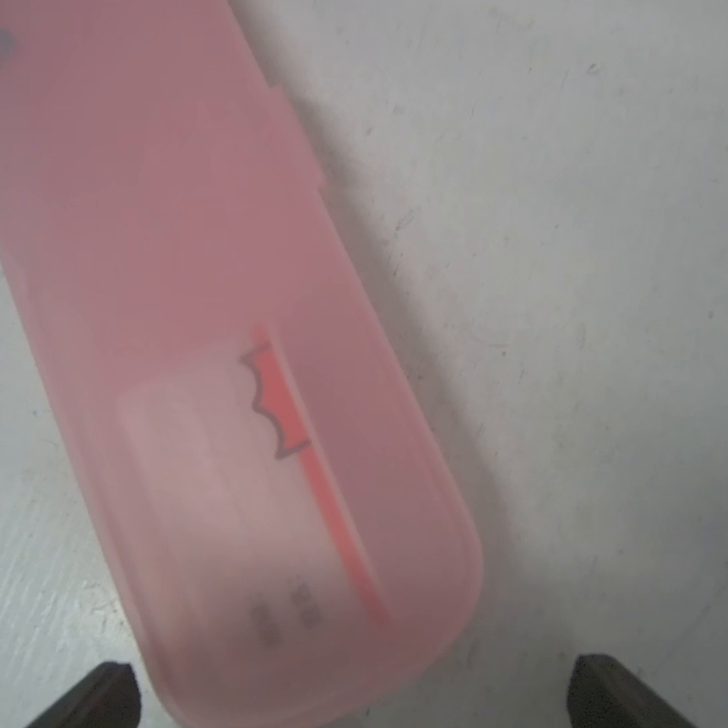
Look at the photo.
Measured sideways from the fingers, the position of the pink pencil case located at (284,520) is 1.1 centimetres left.
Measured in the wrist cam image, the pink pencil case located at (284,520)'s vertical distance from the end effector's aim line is 1.7 centimetres up.
